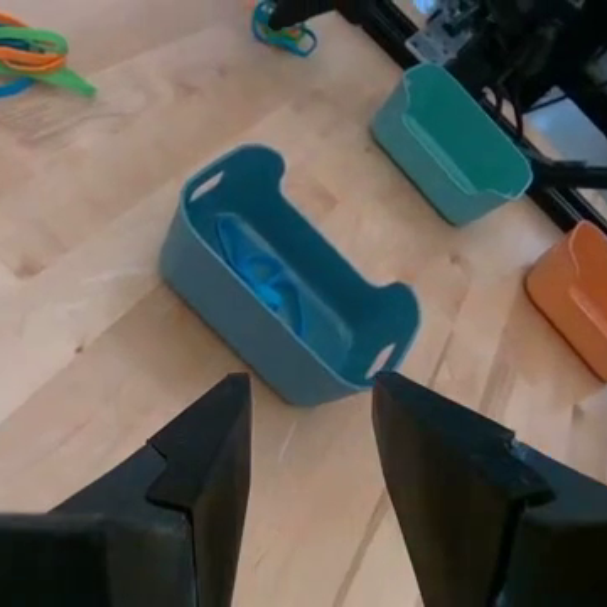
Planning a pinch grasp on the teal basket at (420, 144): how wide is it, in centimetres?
about 14 centimetres
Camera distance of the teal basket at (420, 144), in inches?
about 20 inches
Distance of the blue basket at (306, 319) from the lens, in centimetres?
about 37 centimetres
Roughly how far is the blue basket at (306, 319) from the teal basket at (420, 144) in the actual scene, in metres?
about 0.23 metres
